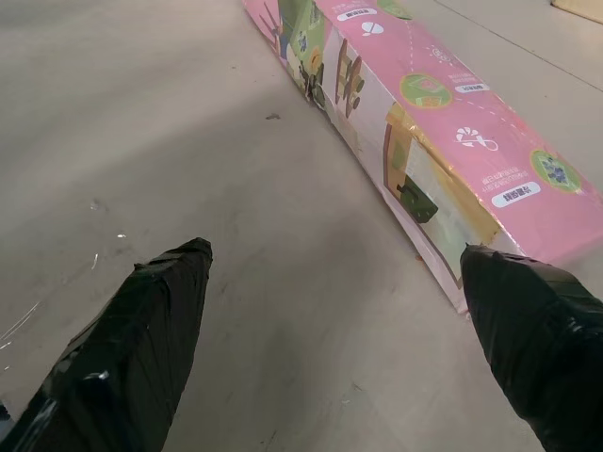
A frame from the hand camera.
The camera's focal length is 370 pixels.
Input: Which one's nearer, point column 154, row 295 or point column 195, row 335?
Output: point column 154, row 295
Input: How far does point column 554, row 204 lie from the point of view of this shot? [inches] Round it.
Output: 5 inches
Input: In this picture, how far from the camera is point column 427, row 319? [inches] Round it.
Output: 6 inches
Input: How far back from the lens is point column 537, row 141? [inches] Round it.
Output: 6 inches
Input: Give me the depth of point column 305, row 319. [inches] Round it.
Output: 6 inches
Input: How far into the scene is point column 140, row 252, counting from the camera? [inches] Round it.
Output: 6 inches
